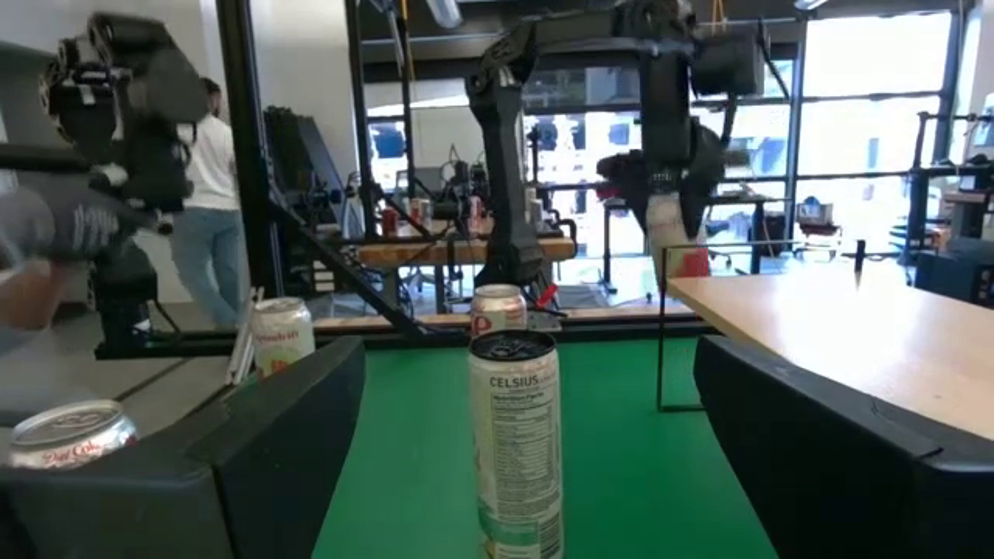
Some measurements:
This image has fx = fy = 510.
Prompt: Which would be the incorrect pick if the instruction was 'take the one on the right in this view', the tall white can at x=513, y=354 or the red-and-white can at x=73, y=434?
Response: the red-and-white can

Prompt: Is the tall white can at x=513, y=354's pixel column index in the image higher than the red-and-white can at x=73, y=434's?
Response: yes

